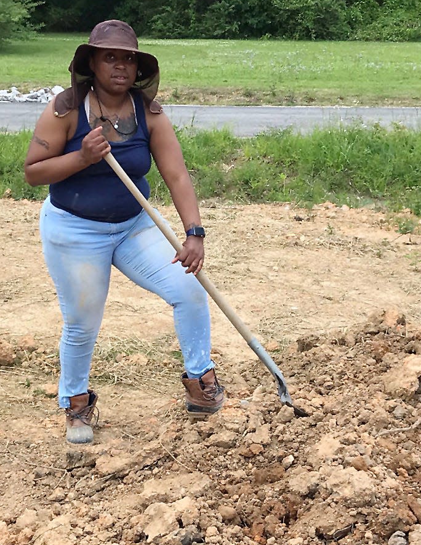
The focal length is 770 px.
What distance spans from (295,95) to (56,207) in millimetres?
11232

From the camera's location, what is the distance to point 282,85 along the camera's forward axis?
14.7 metres

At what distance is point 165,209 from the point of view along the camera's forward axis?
751 cm

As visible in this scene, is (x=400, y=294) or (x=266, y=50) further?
(x=266, y=50)

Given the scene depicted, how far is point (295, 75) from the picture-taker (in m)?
16.1

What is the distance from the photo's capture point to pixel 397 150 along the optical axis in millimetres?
8175

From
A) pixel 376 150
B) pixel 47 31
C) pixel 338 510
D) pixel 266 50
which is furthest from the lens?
pixel 47 31

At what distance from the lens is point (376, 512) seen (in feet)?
8.74

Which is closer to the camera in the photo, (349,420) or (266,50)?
(349,420)

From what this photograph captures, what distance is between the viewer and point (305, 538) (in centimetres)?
267

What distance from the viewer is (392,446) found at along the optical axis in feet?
10.1

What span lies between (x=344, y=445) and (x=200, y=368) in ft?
2.38

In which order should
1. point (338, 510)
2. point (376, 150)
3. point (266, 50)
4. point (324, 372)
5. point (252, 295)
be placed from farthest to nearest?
point (266, 50)
point (376, 150)
point (252, 295)
point (324, 372)
point (338, 510)

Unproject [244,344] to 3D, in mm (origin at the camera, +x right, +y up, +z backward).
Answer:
(216, -456, -4847)

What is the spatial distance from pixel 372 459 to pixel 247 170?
5496 mm

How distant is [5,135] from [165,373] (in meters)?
5.64

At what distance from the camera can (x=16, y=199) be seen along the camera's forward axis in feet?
26.4

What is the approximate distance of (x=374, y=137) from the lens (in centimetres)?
846

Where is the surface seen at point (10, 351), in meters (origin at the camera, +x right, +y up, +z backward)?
(-1.18, -0.47, -4.53)

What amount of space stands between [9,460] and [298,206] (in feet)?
15.8

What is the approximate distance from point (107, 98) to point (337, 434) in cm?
166

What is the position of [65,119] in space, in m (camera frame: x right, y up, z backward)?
(-0.57, 0.60, -2.99)
